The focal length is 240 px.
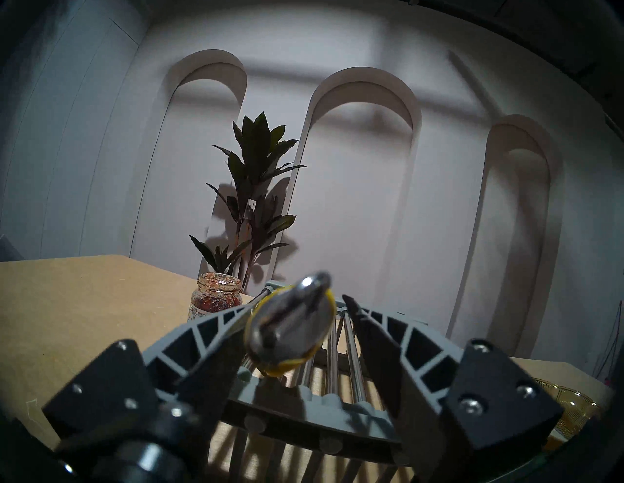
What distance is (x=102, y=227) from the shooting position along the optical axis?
5.865 feet

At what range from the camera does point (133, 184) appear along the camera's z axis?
1.81 metres

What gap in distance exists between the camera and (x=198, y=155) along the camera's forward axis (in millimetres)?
1871

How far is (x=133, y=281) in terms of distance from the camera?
0.41 meters

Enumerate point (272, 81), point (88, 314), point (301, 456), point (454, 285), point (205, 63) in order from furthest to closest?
point (205, 63) > point (272, 81) > point (454, 285) > point (88, 314) > point (301, 456)

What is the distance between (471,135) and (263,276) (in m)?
1.77

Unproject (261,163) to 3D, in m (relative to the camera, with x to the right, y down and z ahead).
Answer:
(-0.275, -0.462, 1.417)

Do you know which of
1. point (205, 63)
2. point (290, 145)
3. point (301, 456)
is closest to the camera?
point (301, 456)

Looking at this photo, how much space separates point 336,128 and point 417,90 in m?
0.65

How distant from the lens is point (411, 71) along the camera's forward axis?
1554mm

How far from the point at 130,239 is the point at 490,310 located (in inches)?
119.33

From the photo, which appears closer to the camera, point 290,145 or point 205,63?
point 290,145

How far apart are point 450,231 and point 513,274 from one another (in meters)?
0.76

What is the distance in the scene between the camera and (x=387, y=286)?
156.8 cm

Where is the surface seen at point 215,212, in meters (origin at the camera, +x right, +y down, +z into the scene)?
(-0.655, -0.197, 1.673)

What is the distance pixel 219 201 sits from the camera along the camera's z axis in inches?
65.71

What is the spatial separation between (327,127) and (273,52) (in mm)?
706

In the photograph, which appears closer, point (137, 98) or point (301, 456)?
point (301, 456)

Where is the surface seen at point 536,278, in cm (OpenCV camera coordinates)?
(186.5, 31.8, 161.6)

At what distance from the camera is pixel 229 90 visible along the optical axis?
1855 mm

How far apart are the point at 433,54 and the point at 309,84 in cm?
99.3

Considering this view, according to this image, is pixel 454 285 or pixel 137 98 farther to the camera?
pixel 137 98

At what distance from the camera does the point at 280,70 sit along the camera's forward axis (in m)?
1.64
